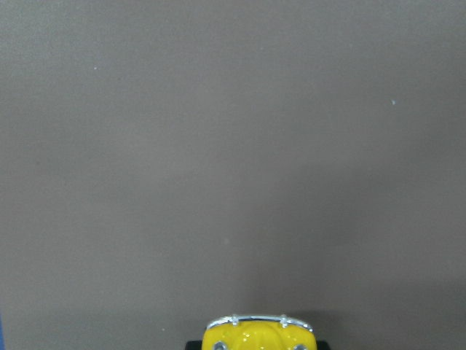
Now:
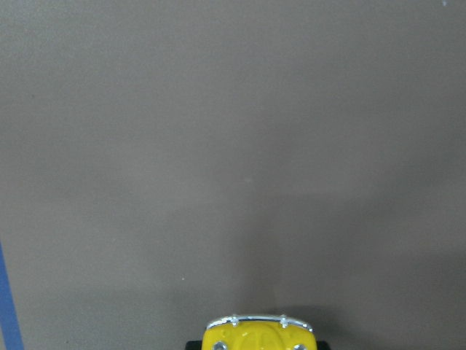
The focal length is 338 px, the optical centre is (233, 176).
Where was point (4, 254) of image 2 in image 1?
out of view
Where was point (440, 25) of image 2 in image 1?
[395, 117]
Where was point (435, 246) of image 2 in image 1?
[390, 306]
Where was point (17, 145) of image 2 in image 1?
[19, 201]
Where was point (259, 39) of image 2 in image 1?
[241, 121]
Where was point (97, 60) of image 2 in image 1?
[97, 130]
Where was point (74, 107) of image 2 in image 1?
[74, 170]
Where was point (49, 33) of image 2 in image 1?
[57, 105]
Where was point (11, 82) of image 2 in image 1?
[18, 145]
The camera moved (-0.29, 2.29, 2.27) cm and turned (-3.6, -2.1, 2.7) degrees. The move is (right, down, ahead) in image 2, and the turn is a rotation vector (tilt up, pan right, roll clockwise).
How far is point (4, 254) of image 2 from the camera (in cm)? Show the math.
Match in image 1: out of view, so can't triangulate
Depth by eye ≈ 17.9 cm
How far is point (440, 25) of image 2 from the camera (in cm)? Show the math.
Match in image 1: (395, 117)
Lens distortion: small
Without the rotation = (395, 117) rotated by (3.6, 2.1, -2.7) degrees = (409, 85)
Disparity in y = 85 − 25 = 60 px
Pixels from centre = 85 − 176 = -91 px
Depth = (focal length × move down − pixels from centre × move ahead) / disparity = (338 × 2.29 − (-91) × 2.27) / 60 = (774.02 − (-206.57)) / 60 = 980.59 / 60 = 16.3 cm
